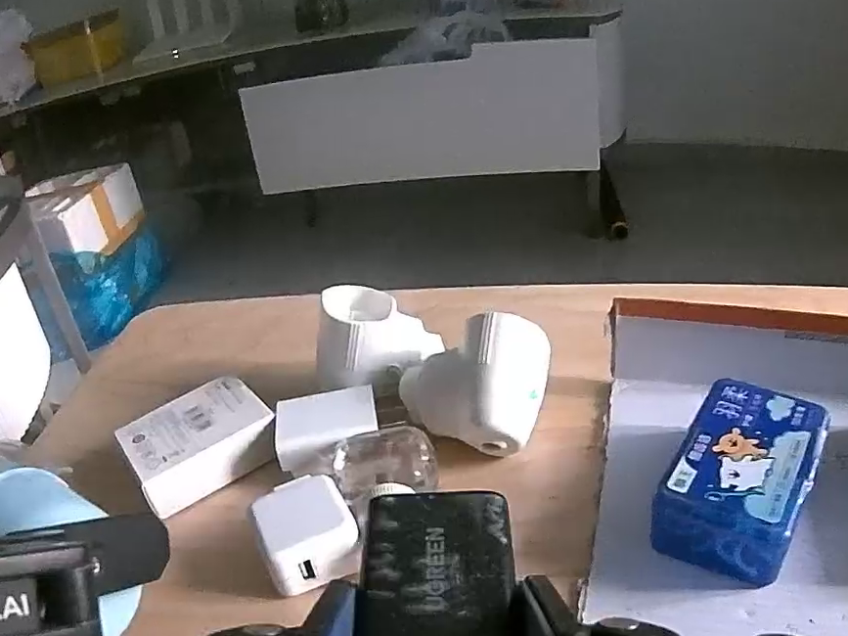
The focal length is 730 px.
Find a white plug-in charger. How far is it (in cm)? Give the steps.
Position in the image: (306, 528)
Edge pixels: (261, 552), (351, 513)
Apparent size = sqrt((351 - 261)^2 + (552 - 513)^2) = 98 px
Physical size ≈ 4.0 cm
Depth = focal length * physical size / apparent size = 730 * 4.0 / 98 = 29.8 cm
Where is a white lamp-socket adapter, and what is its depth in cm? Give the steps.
Position in the image: (479, 391)
Edge pixels: (455, 436), (501, 312)
Apparent size = sqrt((501 - 455)^2 + (436 - 312)^2) = 132 px
Physical size ≈ 6.1 cm
Depth = focal length * physical size / apparent size = 730 * 6.1 / 132 = 33.7 cm
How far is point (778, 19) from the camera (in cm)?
125.2
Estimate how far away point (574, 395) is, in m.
0.378
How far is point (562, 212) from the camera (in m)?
1.419
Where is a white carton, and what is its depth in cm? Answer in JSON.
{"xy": [202, 439], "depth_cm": 34.4}
